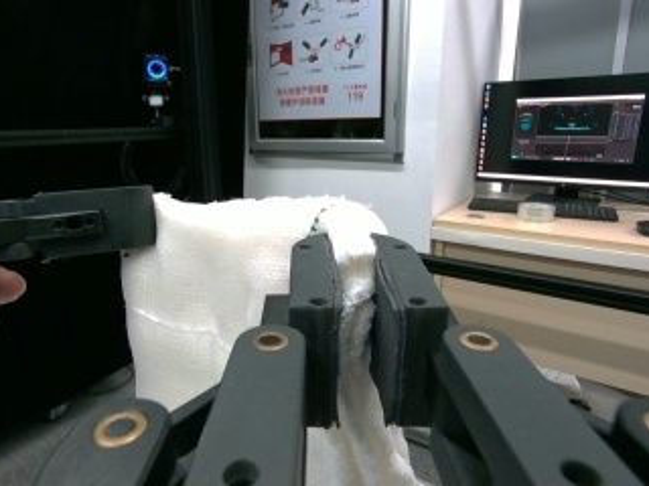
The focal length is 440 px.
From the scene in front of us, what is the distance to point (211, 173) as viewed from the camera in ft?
4.899

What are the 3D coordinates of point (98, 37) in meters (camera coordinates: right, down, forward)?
(-0.668, -0.608, 1.272)

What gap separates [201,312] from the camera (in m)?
0.172

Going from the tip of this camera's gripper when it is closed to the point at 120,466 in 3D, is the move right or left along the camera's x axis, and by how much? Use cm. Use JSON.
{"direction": "left", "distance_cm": 2.8}

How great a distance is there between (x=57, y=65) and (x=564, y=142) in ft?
5.194

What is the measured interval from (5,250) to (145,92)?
4.677 ft

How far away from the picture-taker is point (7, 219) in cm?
14.2

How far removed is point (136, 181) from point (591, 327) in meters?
1.449

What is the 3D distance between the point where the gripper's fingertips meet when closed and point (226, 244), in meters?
0.064

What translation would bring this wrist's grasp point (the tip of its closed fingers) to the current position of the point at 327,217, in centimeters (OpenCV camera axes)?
(-0.5, -1.4, 2.2)

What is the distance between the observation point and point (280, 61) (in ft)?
4.999

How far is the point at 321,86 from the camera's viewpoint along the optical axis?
1461mm

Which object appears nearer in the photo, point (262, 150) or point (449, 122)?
point (449, 122)

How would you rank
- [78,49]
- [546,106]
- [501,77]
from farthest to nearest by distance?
[501,77] → [546,106] → [78,49]

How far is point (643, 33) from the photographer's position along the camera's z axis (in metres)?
1.509

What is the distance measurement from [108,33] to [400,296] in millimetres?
1525

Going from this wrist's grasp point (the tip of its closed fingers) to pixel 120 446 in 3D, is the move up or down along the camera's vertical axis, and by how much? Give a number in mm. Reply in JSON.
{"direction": "down", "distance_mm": 17}

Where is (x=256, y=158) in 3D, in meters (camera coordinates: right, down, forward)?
(-0.264, -0.326, 1.700)

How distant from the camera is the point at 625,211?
4.626 ft

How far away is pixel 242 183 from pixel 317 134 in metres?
0.334

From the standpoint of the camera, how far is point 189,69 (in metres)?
1.376

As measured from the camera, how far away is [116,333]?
166.6 centimetres

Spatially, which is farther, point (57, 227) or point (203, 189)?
point (203, 189)

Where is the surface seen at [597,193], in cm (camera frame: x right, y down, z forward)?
(97.9, -17.9, 160.4)

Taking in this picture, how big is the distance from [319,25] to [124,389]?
5.013 feet

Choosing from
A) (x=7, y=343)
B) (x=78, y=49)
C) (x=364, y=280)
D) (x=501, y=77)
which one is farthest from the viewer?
(x=501, y=77)

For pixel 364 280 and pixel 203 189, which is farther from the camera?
pixel 203 189
